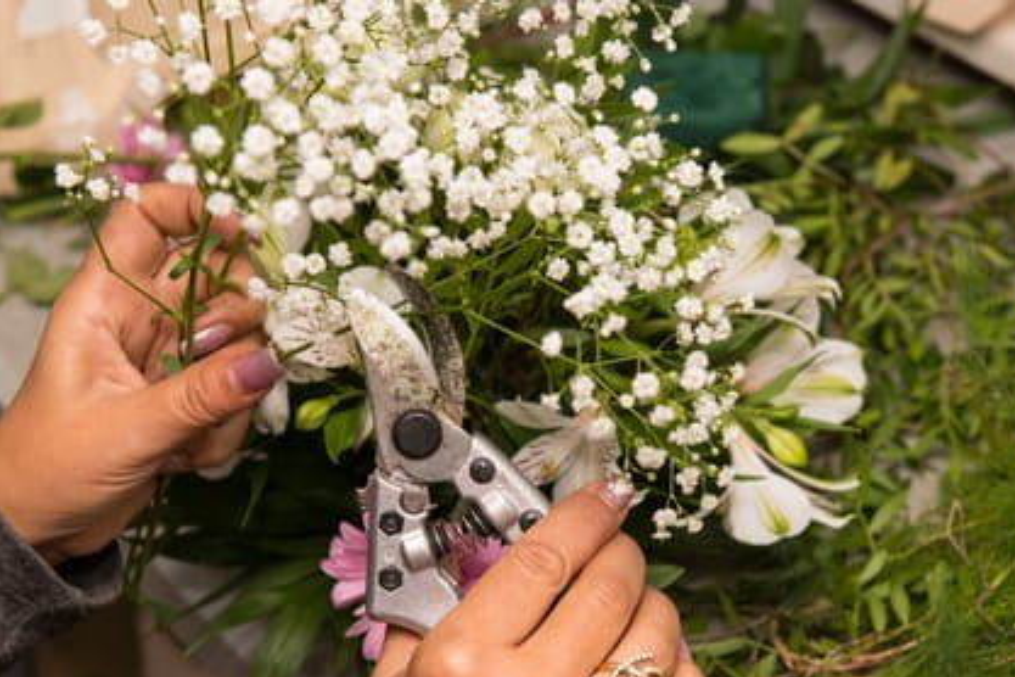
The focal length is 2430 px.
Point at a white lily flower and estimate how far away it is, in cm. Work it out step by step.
Pixel: (772, 498)
Opposite edges: (728, 485), (848, 519)
Size in the image = √((848 - 728)² + (519 - 485)²) = 125 px
Real size ≈ 4.6 cm
Depth = focal length · real size / size in the image = 2430 · 4.6 / 125 = 89.4 cm
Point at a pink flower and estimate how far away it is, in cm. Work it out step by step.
Pixel: (356, 578)
Opposite edges: (332, 590), (502, 549)
Size in the image = √((502 - 332)² + (590 - 549)²) = 175 px
Real size ≈ 6.3 cm
Depth = focal length · real size / size in the image = 2430 · 6.3 / 175 = 87.5 cm
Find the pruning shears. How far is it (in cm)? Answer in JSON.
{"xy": [434, 459], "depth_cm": 81.1}
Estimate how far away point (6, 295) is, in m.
1.13
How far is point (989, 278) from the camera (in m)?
1.08
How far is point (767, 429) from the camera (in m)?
0.91
